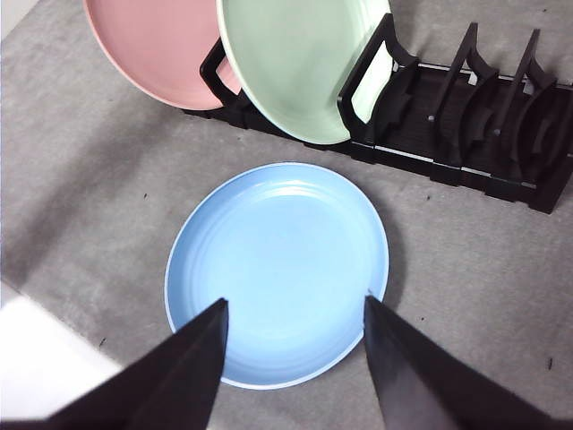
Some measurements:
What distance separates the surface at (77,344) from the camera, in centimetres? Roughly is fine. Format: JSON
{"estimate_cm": 39}
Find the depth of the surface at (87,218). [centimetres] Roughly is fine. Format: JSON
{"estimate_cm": 46}
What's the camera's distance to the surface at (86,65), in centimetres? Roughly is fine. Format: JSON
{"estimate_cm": 60}
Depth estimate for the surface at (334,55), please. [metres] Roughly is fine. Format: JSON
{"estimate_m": 0.39}
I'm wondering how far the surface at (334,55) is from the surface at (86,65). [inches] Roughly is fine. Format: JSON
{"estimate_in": 16}
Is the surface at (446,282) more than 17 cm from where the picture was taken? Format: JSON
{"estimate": true}
